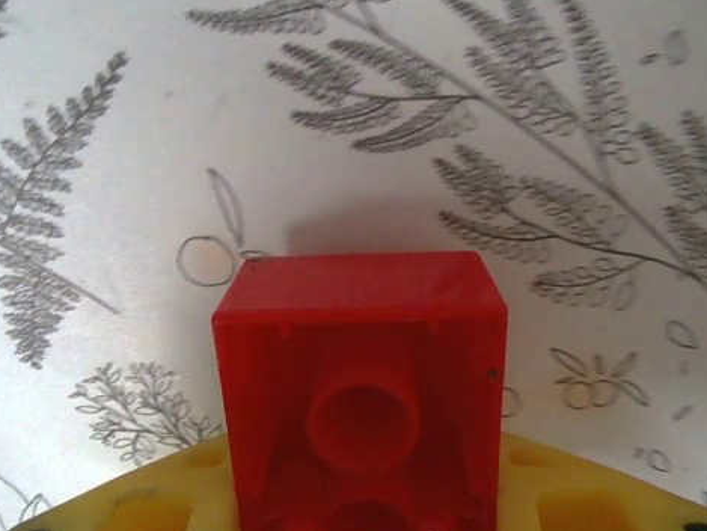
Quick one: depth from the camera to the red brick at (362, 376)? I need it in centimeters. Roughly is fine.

6

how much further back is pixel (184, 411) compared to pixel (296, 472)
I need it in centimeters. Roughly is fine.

2

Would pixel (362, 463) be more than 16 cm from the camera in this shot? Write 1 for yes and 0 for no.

0

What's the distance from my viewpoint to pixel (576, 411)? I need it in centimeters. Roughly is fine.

10

